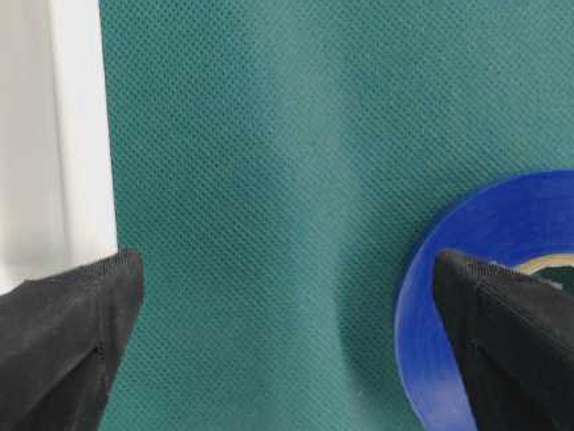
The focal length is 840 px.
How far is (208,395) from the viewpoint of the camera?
21.1 cm

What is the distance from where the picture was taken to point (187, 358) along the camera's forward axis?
0.693 feet

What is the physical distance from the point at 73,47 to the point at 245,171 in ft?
0.181

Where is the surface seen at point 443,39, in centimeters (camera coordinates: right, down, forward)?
(3.8, -4.2, 20.5)

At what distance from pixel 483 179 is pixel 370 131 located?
0.030 m

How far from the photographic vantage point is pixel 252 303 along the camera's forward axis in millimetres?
210

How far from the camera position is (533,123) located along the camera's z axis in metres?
0.205

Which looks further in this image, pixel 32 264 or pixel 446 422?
pixel 32 264

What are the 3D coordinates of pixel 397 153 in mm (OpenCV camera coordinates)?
(27, -15, 207)

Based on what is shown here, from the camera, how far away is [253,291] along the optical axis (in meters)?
0.210

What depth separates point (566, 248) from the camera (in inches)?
7.37

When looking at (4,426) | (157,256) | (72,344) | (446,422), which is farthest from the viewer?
(157,256)

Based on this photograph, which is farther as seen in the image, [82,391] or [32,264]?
[32,264]

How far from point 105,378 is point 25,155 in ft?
0.282

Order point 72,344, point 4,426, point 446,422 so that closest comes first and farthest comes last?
point 4,426 → point 72,344 → point 446,422

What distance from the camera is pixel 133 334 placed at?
8.33 inches

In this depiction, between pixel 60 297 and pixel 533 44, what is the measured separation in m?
0.132

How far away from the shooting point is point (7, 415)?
0.105 meters

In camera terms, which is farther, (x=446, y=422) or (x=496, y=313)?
(x=446, y=422)

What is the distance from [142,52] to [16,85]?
0.033 m

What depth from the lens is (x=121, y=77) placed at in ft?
0.687

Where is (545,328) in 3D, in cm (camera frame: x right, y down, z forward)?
(3.4, 1.5, 11.3)

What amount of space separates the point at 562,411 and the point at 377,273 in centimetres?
10.4
